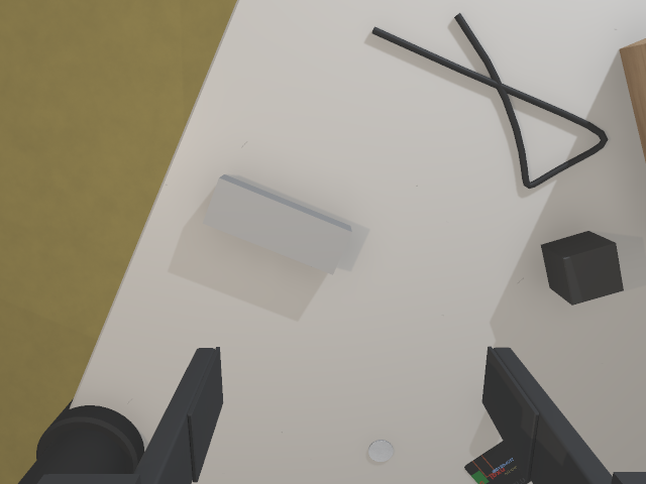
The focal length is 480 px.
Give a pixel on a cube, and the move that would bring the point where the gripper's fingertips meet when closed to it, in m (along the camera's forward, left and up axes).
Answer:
[582, 267], offset (0.232, -0.187, 0.017)

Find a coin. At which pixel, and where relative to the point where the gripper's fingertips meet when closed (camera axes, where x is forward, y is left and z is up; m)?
(381, 451), offset (0.317, -0.046, -0.158)

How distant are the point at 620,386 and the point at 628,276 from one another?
0.105 meters

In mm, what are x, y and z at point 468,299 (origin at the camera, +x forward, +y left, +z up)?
(413, -124, -49)

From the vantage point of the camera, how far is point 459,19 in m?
0.351

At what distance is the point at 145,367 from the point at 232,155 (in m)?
0.204

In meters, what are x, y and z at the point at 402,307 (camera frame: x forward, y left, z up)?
(0.414, -0.068, -0.056)

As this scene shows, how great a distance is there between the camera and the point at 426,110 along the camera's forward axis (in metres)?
0.372

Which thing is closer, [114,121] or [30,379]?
[114,121]

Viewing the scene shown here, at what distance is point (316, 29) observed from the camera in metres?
0.357

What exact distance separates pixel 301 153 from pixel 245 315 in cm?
14.5

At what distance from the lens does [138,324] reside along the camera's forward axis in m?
0.417

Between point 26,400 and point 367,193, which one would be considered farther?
point 26,400

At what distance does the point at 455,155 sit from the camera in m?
0.381

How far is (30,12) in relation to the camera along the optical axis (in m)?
1.149

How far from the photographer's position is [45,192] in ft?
4.138

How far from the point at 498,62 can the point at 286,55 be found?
159 mm

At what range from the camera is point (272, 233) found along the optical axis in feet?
1.229

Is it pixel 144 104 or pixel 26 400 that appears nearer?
pixel 144 104
